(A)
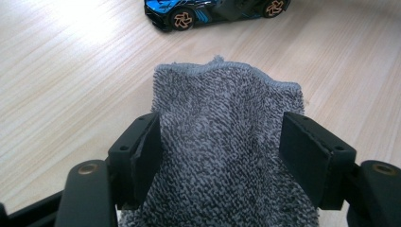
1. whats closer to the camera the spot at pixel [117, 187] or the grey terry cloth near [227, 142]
Closer: the spot at pixel [117, 187]
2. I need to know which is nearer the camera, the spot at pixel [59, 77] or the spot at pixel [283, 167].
Pretty sure it's the spot at pixel [283, 167].
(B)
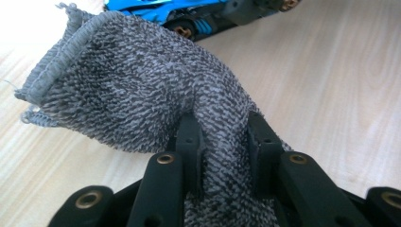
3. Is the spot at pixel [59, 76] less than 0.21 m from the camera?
yes
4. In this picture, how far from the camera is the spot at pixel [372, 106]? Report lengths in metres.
Roughly 0.165 m from the viewpoint.
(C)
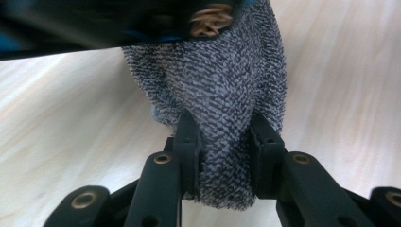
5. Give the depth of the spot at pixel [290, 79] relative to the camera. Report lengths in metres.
Maybe 0.173 m.
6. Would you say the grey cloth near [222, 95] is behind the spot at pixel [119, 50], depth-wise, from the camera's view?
no
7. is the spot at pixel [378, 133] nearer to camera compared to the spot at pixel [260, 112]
no
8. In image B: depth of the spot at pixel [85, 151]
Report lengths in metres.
It's roughly 0.156 m from the lens.
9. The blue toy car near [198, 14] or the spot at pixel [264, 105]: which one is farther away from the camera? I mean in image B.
The spot at pixel [264, 105] is further away.
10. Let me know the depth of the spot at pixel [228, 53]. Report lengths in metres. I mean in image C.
Roughly 0.085 m.
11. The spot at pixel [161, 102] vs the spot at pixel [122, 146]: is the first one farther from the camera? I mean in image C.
no
